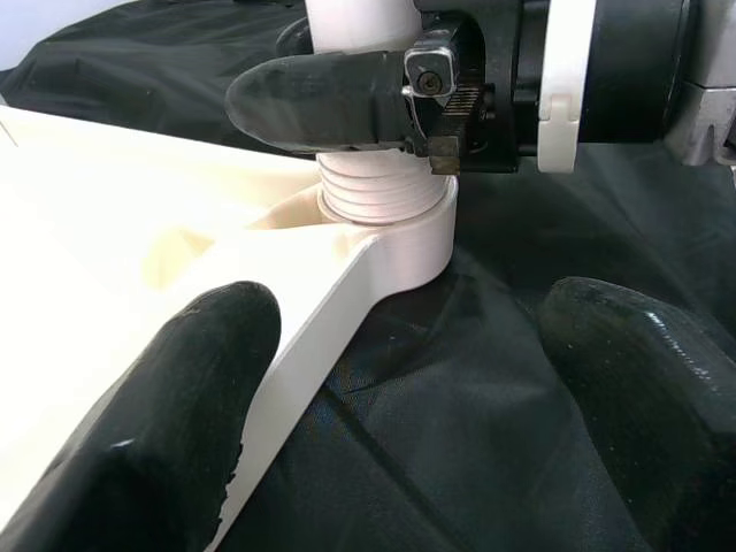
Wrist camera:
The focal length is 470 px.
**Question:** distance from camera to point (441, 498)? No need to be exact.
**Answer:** 15 cm

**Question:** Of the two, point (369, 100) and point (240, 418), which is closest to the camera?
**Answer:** point (240, 418)

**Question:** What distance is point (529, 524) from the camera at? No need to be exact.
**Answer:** 14 cm

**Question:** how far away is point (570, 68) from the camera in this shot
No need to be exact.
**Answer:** 11 cm

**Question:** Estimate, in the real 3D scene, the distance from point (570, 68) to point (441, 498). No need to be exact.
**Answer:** 13 cm

